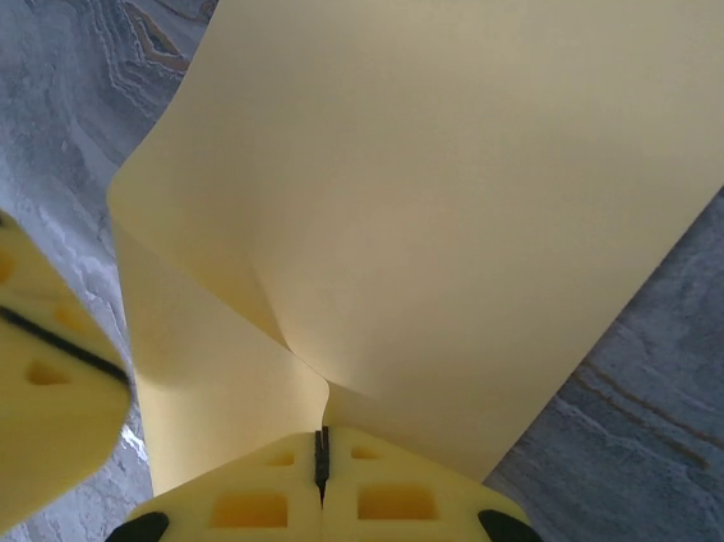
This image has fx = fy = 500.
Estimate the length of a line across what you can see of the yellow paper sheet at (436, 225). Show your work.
Physical span: about 11.3 cm
Edge pixels: (118, 225), (688, 225)
Span in the image = 688 - 118 = 570 px
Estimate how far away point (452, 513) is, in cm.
6.2
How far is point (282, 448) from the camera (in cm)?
8.2
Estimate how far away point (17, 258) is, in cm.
7.9
